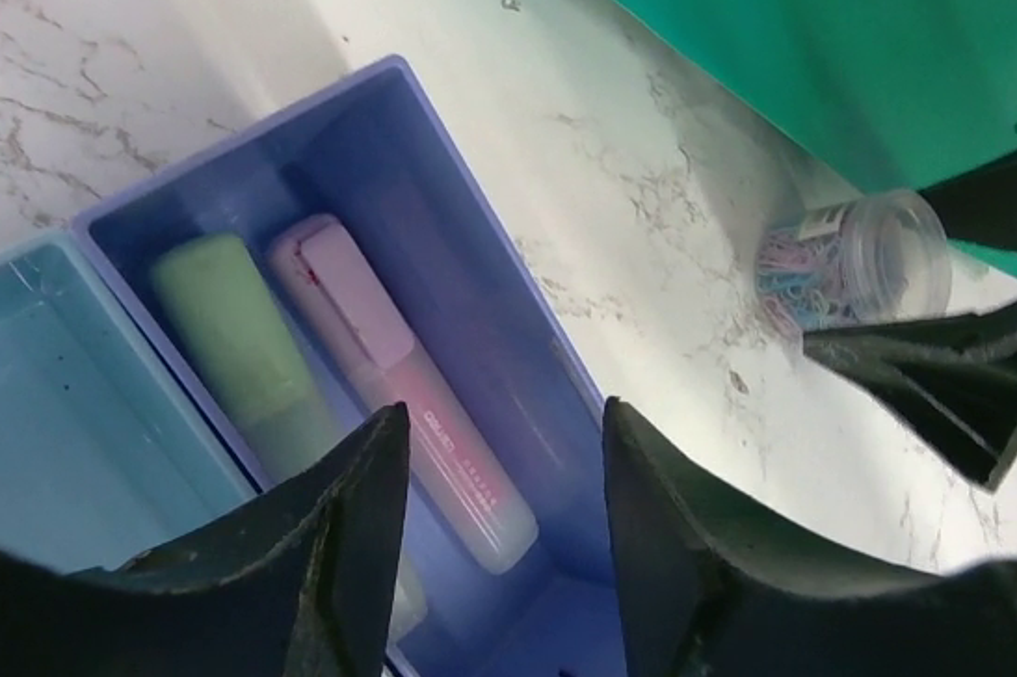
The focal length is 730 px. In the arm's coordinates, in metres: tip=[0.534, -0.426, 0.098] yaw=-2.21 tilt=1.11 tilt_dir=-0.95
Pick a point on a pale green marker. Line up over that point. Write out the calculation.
Pale green marker: pixel (209, 285)
Spot straight below the gripper: (369, 425)
Offset right in the picture ~ -0.049 m
Offset up in the picture ~ 0.033 m
Picture right, in the arm's axes = (cos(yaw), sin(yaw)) = (cos(-2.21), sin(-2.21)) = (-0.597, -0.803)
Picture up, in the arm's axes = (-sin(yaw), cos(yaw)) = (0.803, -0.597)
Move = offset right * picture right + offset up * picture up = -0.049 * (-0.597, -0.803) + 0.033 * (0.803, -0.597) = (0.056, 0.020) m
Goal = tip + move = (0.534, -0.426) + (0.056, 0.020) = (0.590, -0.406) m
Distance to move = sqrt(0.056**2 + 0.020**2) = 0.059 m
Already lined up (within 0.02 m)? 0.059 >= 0.02, so no
